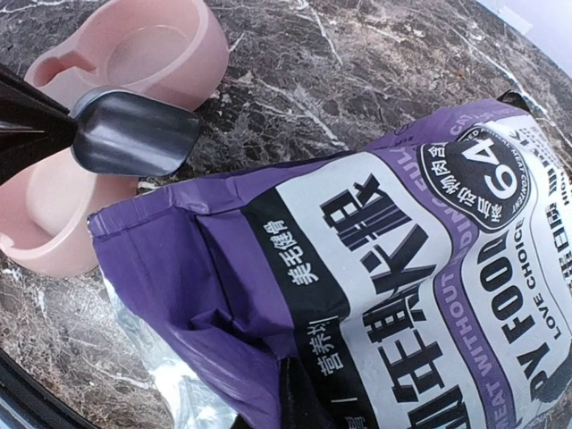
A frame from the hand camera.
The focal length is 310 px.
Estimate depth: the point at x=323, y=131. around 26.5 cm
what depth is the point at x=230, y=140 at around 25.8 cm
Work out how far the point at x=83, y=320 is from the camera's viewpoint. around 22.2 cm
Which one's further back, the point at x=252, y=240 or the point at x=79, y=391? the point at x=79, y=391
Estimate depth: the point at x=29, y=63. around 26.3 cm
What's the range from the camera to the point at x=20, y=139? around 11.5 cm
